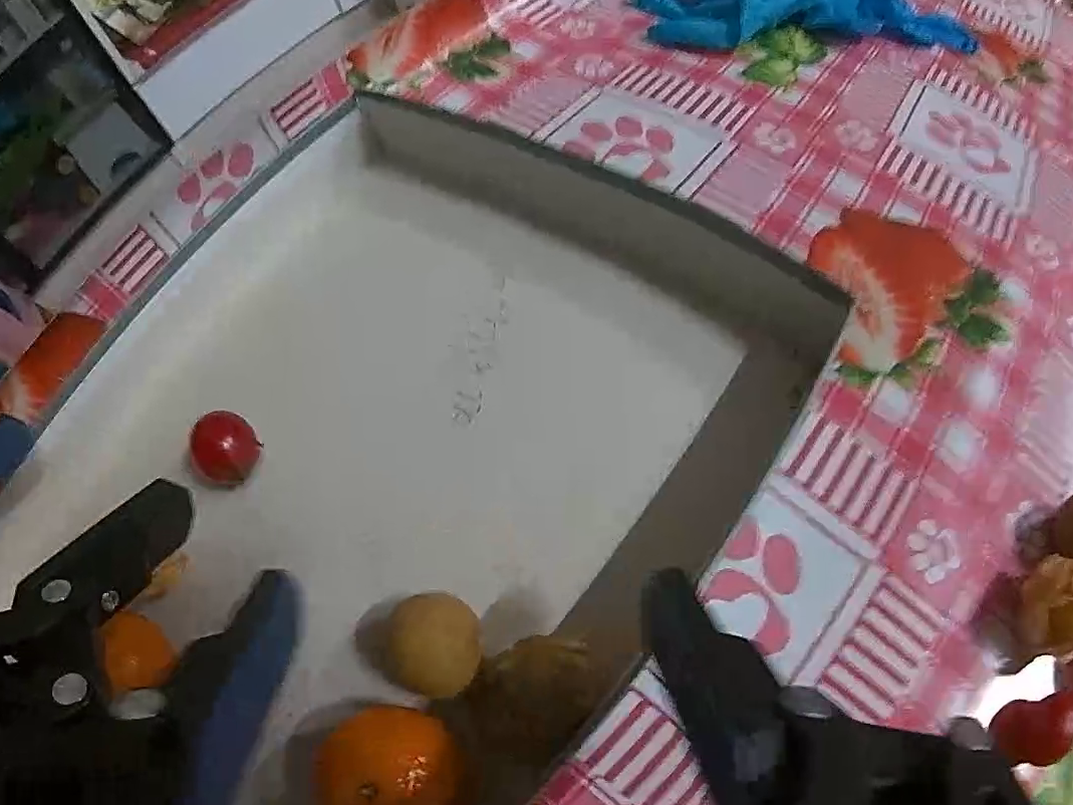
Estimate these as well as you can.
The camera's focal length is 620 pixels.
Grasp planning: width of the small tan-green round fruit at pixel (432, 645)? Measure in centimeters. Roughly is fine.

2 centimeters.

Quick one: depth of the small tan-green round fruit at pixel (432, 645)? Measure in centimeters. Roughly is fine.

14 centimeters.

